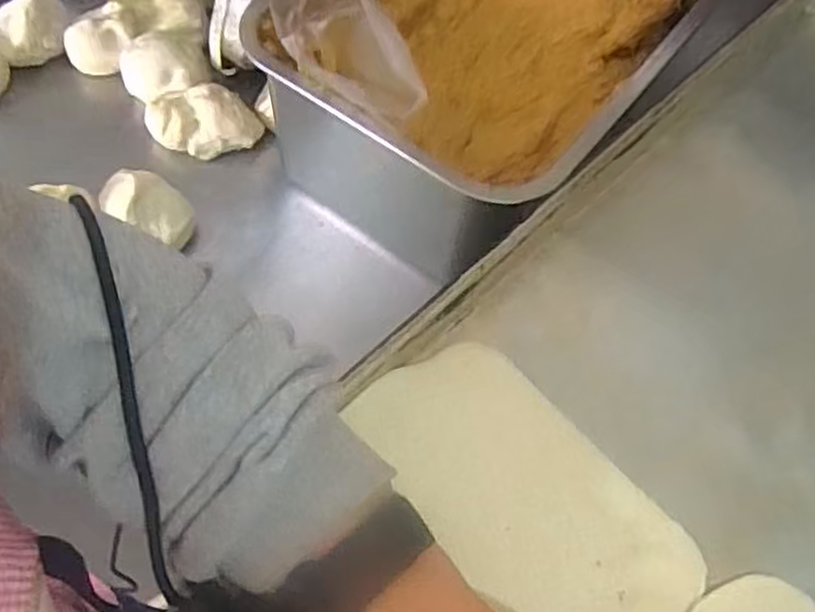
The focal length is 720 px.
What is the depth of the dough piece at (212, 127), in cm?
65.9
